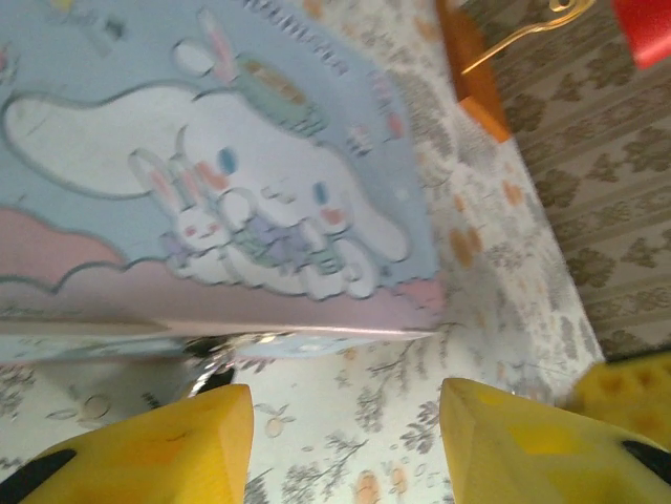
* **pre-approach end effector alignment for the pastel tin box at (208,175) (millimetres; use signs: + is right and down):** -36, -44
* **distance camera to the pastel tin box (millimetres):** 105
